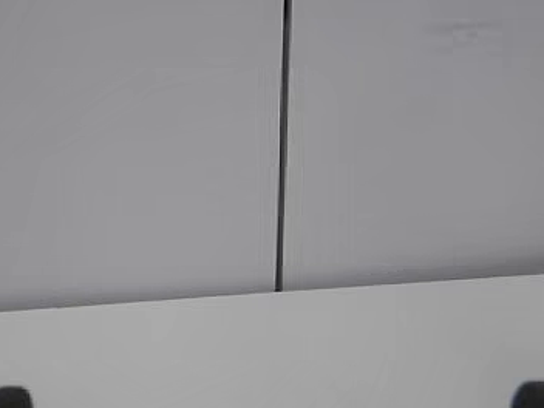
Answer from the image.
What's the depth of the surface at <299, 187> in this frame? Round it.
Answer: 65 centimetres
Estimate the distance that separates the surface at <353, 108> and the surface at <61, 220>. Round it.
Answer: 26 centimetres
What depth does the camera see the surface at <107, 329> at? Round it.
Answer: 64 centimetres
